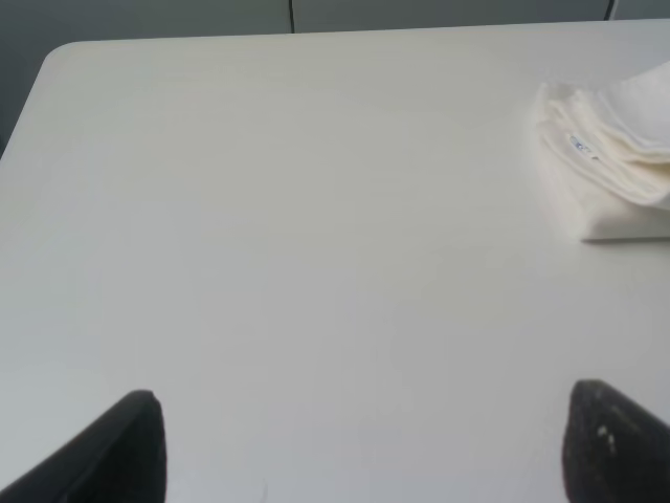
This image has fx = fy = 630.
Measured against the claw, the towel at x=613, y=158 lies right.
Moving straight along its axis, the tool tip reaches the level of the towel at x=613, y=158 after 0.367 m.
